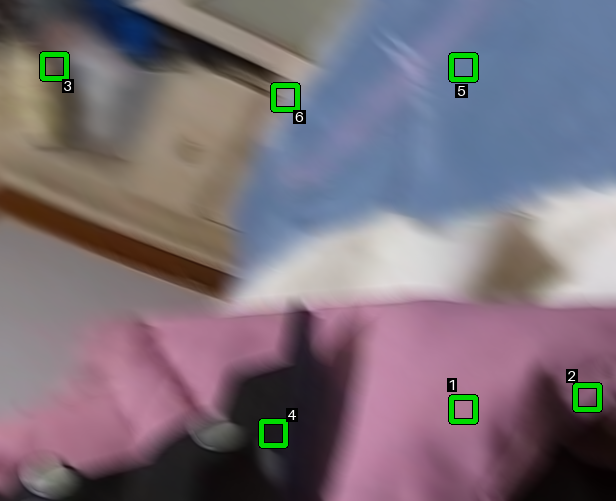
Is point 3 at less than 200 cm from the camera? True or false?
true

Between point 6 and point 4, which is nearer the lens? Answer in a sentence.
Point 4 is nearer the lens.

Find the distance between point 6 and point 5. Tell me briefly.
Straight line: 58.4 cm.

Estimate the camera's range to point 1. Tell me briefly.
Estimated at 7.6 cm.

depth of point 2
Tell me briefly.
Close to 7.5 cm.

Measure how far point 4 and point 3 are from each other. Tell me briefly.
Close to 123.0 cm.

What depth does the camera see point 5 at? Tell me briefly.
Maybe 43.5 cm.

